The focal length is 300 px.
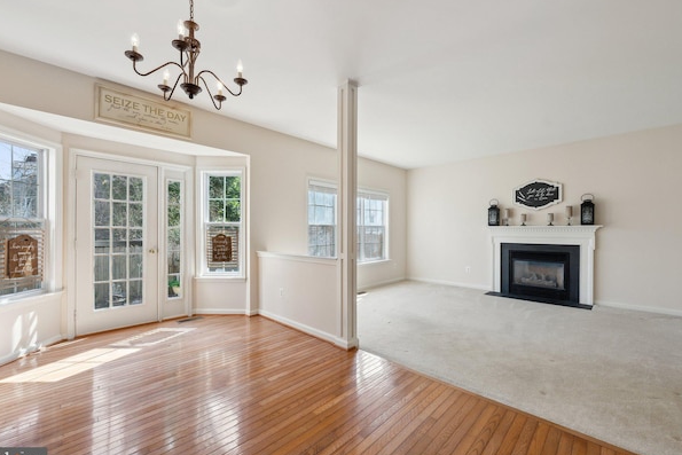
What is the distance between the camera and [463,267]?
6.53m

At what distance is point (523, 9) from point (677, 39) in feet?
4.72

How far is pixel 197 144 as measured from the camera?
12.5 feet

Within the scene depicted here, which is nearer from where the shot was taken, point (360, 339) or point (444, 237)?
point (360, 339)

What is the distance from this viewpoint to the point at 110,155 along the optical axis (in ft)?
11.8

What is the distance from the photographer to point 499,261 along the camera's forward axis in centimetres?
602

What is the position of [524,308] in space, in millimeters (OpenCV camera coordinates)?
(2874, 1276, 4823)

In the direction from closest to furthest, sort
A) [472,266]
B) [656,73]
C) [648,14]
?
1. [648,14]
2. [656,73]
3. [472,266]

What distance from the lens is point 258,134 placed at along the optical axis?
442cm

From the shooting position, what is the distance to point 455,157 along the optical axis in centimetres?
632

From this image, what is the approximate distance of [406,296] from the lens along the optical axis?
5.63m

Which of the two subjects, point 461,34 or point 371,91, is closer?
point 461,34

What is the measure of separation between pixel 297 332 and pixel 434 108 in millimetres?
3255

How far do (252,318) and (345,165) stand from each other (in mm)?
2551

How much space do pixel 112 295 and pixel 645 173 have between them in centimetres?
767

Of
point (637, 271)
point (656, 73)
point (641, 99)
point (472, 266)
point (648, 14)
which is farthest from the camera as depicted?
point (472, 266)

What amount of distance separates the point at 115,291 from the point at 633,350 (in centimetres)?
586

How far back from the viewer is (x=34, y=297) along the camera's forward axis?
301 cm

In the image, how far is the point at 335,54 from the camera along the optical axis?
2.69 metres

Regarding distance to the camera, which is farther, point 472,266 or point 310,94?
point 472,266

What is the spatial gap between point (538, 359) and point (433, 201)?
4.47 metres

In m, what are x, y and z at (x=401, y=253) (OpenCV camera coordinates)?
(1.46, 0.63, 7.34)

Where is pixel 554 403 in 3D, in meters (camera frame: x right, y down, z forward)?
(1.54, 1.27, 2.22)
